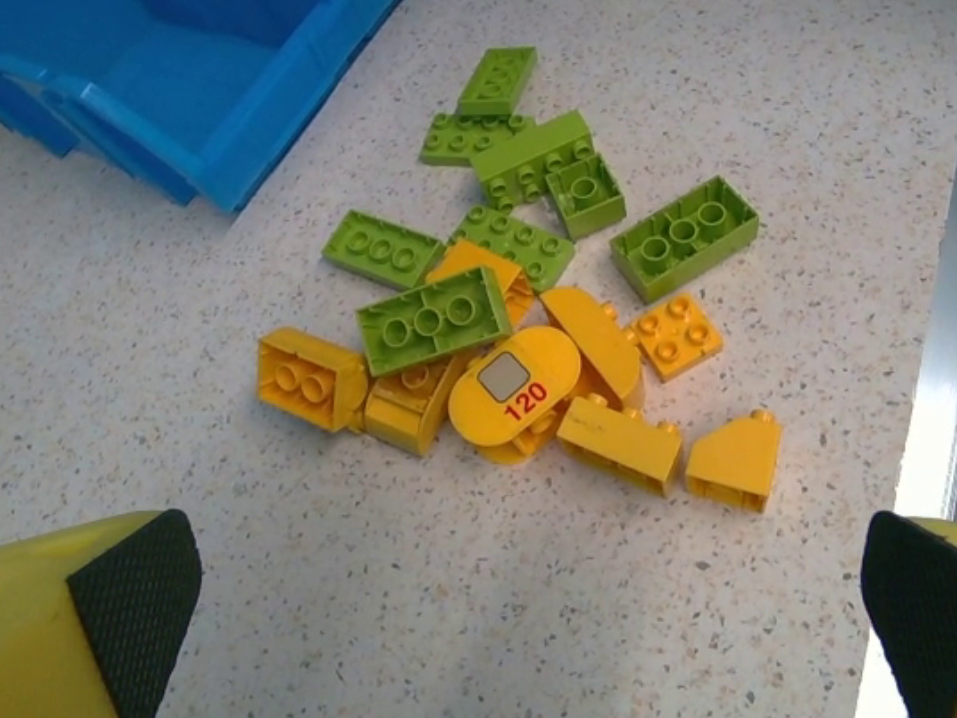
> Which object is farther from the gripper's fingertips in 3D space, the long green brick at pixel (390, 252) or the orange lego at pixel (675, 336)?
The long green brick.
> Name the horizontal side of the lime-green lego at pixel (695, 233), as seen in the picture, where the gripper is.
Left.
